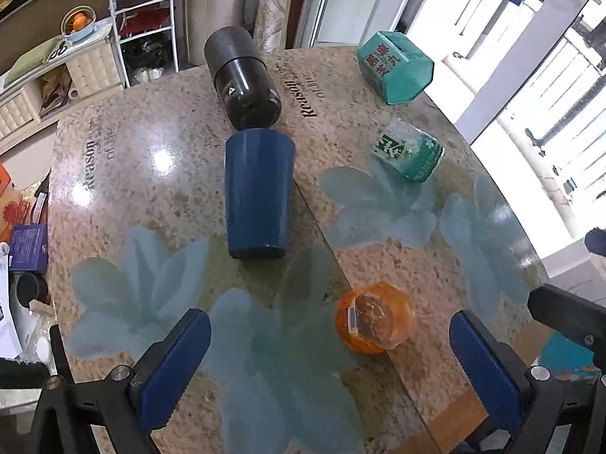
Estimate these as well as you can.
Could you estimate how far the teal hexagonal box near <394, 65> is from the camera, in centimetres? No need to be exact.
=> The teal hexagonal box near <394, 65> sits about 37 centimetres away.
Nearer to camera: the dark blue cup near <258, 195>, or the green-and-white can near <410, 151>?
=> the dark blue cup
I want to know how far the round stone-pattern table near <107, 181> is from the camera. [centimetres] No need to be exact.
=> Approximately 26 centimetres.
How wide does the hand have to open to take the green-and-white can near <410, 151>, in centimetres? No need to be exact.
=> Close to 8 centimetres.
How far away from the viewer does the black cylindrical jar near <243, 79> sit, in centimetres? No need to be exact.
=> Maybe 29 centimetres.
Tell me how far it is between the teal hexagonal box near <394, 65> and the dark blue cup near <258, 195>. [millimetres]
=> It's about 299 millimetres.
